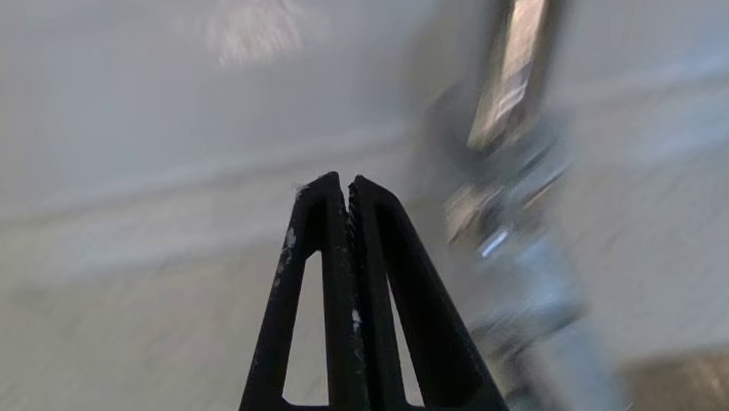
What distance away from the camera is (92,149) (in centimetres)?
31.2

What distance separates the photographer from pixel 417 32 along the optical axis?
0.296 metres

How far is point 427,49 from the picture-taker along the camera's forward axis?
0.303 metres

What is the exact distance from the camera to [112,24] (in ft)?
0.864

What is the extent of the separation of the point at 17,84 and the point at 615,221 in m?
0.275

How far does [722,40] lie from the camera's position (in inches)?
13.37

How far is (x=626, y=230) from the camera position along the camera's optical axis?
0.318 meters

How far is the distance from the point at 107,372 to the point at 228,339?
0.058 m

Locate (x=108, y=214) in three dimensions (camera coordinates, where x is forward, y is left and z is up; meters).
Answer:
(0.324, 0.129, -0.004)

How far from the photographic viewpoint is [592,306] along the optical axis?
0.982 feet

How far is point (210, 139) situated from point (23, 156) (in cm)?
9.1

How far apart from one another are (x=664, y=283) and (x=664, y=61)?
0.370 ft

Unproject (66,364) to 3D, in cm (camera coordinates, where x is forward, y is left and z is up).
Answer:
(30.0, 14.1, -7.5)

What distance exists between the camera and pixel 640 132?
34.2 centimetres
